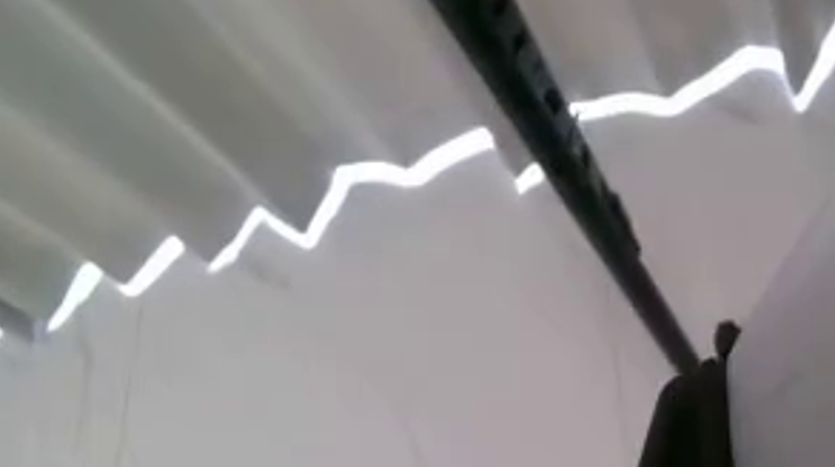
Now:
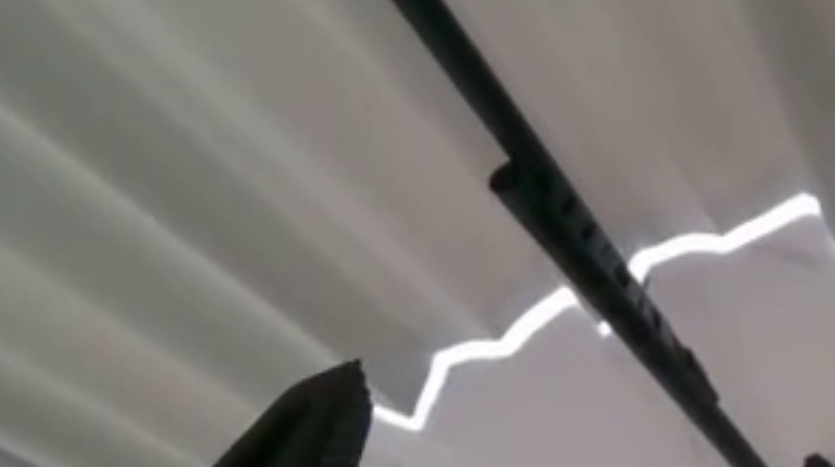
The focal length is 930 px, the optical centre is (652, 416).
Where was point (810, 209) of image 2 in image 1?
[765, 63]
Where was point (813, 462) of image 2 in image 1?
[725, 329]
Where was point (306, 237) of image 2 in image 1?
[195, 10]
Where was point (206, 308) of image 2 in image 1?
[74, 77]
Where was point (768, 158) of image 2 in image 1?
out of view
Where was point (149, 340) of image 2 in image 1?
[4, 105]
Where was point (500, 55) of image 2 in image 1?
out of view
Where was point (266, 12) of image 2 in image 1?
out of view
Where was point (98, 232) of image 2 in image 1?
out of view
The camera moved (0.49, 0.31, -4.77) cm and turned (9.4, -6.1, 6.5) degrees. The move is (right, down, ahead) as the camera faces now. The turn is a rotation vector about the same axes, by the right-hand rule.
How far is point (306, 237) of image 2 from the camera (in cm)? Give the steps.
Same point in image 1: (195, 10)
Lens distortion: small
Corrected for the turn = (195, 10) rotated by (-9.4, 6.1, -6.5) degrees = (301, 237)
Disparity in x = 301 - 306 = -5 px, too small to triangulate
Depth by eye ~ 133.9 cm
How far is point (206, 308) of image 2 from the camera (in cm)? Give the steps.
Same point in image 1: (74, 77)
Lens distortion: too large to triangulate
Depth by eye ~ 138.4 cm
